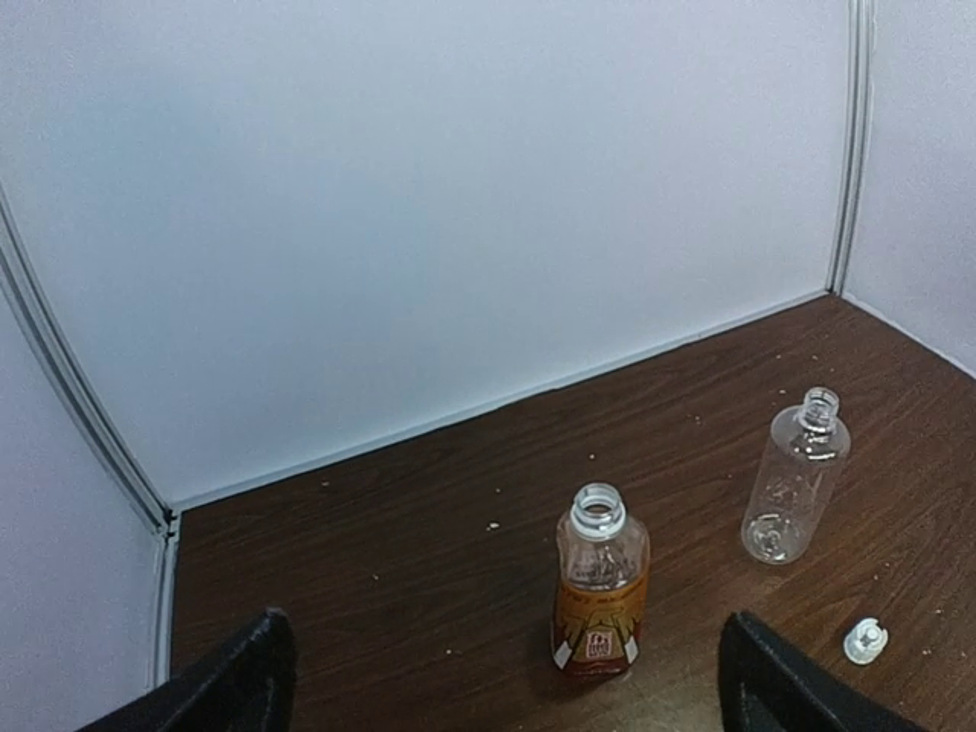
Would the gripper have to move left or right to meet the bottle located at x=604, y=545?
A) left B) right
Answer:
B) right
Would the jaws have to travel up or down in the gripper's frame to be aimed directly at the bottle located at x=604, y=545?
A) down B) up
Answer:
A) down
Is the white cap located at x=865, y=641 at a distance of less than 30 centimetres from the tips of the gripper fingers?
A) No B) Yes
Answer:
A) No
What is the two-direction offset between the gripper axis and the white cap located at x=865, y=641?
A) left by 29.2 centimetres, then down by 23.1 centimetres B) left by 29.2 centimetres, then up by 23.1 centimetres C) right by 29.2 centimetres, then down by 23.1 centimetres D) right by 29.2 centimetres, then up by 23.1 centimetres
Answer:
C) right by 29.2 centimetres, then down by 23.1 centimetres
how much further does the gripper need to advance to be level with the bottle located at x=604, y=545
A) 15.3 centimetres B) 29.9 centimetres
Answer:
A) 15.3 centimetres
